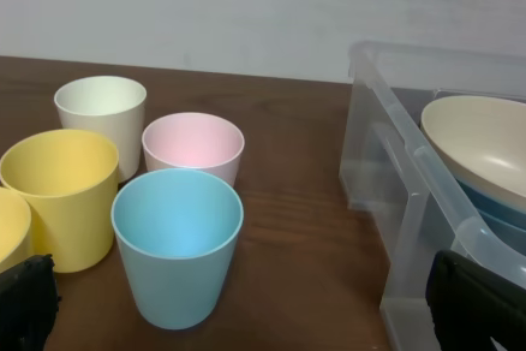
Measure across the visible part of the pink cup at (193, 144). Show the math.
Actual size ≈ 7.6 cm
Endpoints: (143, 136), (240, 153)
Size in pixels = √((240 − 143)² + (153 − 136)²) = 98 px
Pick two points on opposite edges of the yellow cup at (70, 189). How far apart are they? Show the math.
Actual size ≈ 10.2 cm
Endpoints: (43, 132), (104, 257)
Size in pixels = √((104 − 43)² + (257 − 132)²) = 139 px
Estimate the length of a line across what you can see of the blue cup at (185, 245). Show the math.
Actual size ≈ 10.0 cm
Endpoints: (165, 169), (204, 318)
Size in pixels = √((204 − 165)² + (318 − 169)²) = 154 px
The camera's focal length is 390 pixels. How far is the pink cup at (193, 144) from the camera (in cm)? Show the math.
Depth = focal length × actual size ÷ size in pixels = 390 × 7.6 ÷ 98 = 30.2 cm
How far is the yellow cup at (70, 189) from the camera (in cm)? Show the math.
Depth = focal length × actual size ÷ size in pixels = 390 × 10.2 ÷ 139 = 28.6 cm
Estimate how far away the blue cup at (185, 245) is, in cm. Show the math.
Depth = focal length × actual size ÷ size in pixels = 390 × 10.0 ÷ 154 = 25.3 cm
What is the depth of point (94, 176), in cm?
30.3
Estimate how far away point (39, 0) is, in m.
0.563
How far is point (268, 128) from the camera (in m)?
0.484
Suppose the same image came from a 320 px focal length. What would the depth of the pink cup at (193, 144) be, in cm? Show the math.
Depth = focal length × actual size ÷ size in pixels = 320 × 7.6 ÷ 98 = 24.8 cm
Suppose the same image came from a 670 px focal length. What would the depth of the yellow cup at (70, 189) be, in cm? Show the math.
Depth = focal length × actual size ÷ size in pixels = 670 × 10.2 ÷ 139 = 49.2 cm
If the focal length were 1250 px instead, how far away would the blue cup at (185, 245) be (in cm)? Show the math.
Depth = focal length × actual size ÷ size in pixels = 1250 × 10.0 ÷ 154 = 81.2 cm
